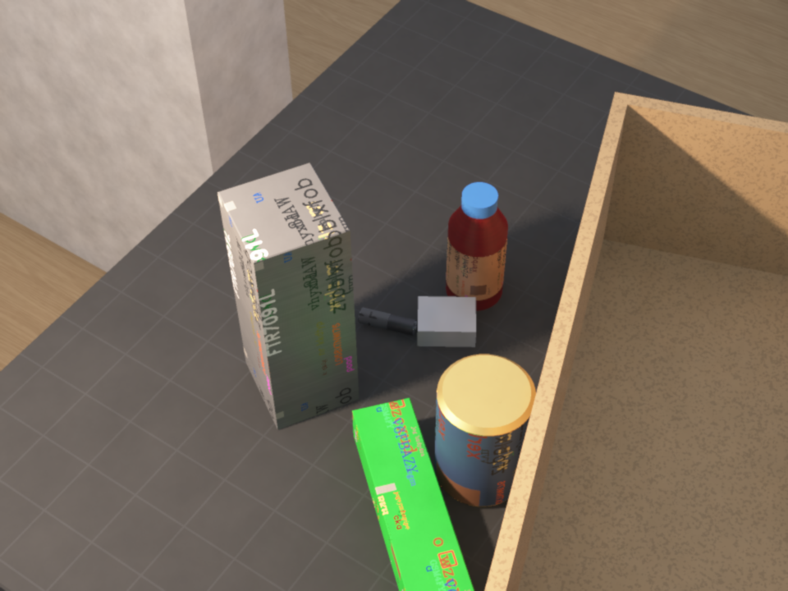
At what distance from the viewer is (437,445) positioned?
3.184ft

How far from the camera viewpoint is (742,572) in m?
0.951

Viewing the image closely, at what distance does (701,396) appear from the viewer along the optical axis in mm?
1054

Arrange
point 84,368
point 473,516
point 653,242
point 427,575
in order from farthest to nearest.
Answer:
point 653,242
point 84,368
point 473,516
point 427,575

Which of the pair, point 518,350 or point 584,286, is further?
point 518,350

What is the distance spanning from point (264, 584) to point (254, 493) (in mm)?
80

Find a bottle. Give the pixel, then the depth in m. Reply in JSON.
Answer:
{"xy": [477, 247], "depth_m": 1.054}

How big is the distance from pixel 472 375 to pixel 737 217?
0.320m

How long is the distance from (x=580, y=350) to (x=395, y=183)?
0.863 ft

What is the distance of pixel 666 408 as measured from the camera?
104.7 centimetres

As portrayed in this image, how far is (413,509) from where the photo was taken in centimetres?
94.8

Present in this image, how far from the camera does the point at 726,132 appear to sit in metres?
1.033

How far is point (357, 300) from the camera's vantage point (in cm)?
112.8

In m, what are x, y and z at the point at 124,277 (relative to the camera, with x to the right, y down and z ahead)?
(-0.248, -0.017, 1.149)

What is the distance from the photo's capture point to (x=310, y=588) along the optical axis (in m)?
0.949

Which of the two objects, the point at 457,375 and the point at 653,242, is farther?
the point at 653,242

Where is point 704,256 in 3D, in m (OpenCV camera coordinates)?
(0.285, -0.036, 1.149)

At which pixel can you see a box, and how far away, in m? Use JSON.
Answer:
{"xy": [293, 292], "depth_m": 0.919}

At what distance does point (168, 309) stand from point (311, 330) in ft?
0.702
